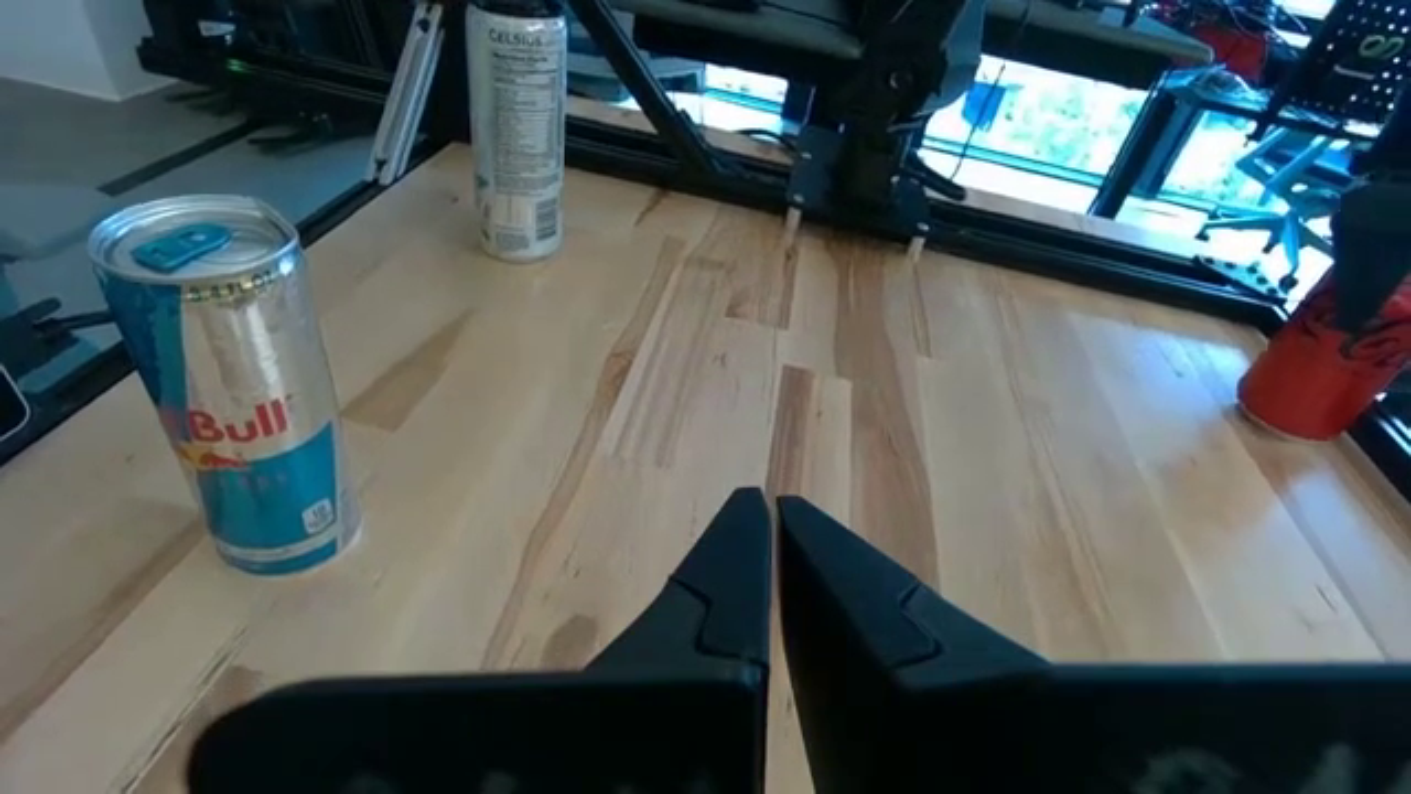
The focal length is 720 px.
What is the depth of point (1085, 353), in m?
0.528
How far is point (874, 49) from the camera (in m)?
0.549
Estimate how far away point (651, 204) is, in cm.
59.7
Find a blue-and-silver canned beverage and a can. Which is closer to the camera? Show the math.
Blue-and-silver canned beverage: at (199, 254), depth ≈ 20.8 cm
Can: at (508, 58), depth ≈ 40.2 cm
Compare the depths: 20.8 < 40.2
Closer: blue-and-silver canned beverage
